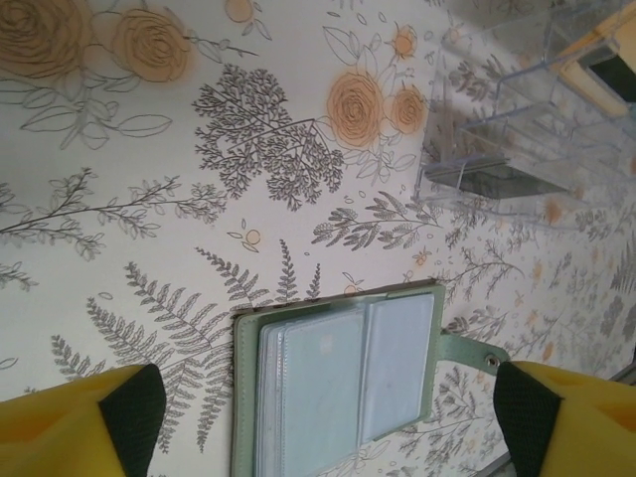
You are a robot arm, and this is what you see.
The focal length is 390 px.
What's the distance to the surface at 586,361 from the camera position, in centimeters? 49.1 centimeters
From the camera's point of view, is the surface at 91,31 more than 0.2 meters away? no
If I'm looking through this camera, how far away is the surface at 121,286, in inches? 6.2 inches
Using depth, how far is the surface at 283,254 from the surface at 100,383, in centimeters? 12.6 centimeters
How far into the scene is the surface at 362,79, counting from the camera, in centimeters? 21.3 centimeters
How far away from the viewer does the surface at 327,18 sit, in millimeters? 194 millimeters
